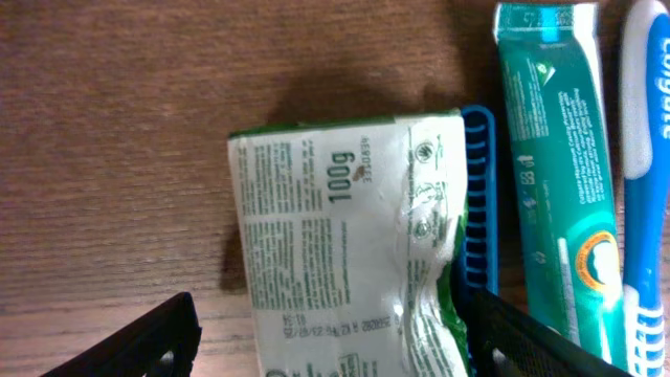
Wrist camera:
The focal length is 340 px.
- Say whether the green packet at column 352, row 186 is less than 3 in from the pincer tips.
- Yes.
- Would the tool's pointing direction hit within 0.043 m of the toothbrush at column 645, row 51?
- No.
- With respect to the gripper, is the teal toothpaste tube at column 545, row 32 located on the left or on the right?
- I'd say right.
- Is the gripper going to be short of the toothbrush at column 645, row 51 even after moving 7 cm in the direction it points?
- No.
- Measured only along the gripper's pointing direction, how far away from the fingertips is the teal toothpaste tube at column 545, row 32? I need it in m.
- The teal toothpaste tube at column 545, row 32: 0.030 m.
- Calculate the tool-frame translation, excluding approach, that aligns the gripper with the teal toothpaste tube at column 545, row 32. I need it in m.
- Move the gripper 0.058 m to the right and 0.070 m up.
